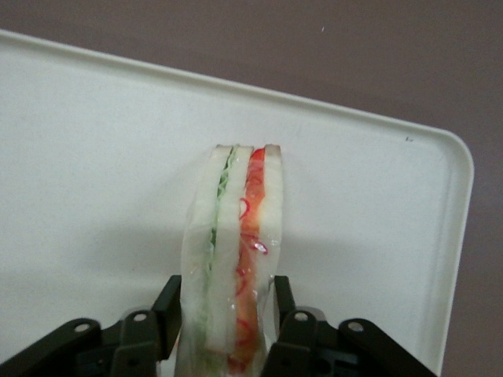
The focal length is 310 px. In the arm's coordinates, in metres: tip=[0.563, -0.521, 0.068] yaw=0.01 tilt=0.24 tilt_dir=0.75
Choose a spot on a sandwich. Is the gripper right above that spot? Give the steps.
Sandwich: at (240, 220)
Where the gripper would land: (231, 290)
Error right in the picture ≈ 0.003 m
Error up in the picture ≈ 0.039 m
Picture right, in the arm's axes = (cos(yaw), sin(yaw)) = (cos(0.01), sin(0.01)) = (1.000, 0.010)
Picture up, in the arm's axes = (-sin(yaw), cos(yaw)) = (-0.010, 1.000)
Move = error right × picture right + error up × picture up = 0.003 × (1.000, 0.010) + 0.039 × (-0.010, 1.000) = (0.003, 0.039) m
New position = tip + move = (0.563, -0.521) + (0.003, 0.039) = (0.566, -0.482) m
Length of the move = √(0.003² + 0.039²) = 0.039 m
Lined up (within 0.02 m)? 0.039 ≥ 0.02, so no
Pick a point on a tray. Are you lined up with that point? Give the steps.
Tray: at (94, 157)
Where the gripper would land: (231, 290)
Error right in the picture ≈ -0.084 m
Error up in the picture ≈ 0.076 m
Picture right, in the arm's axes = (cos(yaw), sin(yaw)) = (cos(0.01), sin(0.01)) = (1.000, 0.010)
Picture up, in the arm's axes = (-sin(yaw), cos(yaw)) = (-0.010, 1.000)
Move = error right × picture right + error up × picture up = -0.084 × (1.000, 0.010) + 0.076 × (-0.010, 1.000) = (-0.085, 0.075) m
New position = tip + move = (0.563, -0.521) + (-0.085, 0.075) = (0.478, -0.446) m
Length of the move = √((-0.085)² + 0.075²) = 0.113 m
Lined up (within 0.02 m)? 0.113 ≥ 0.02, so no
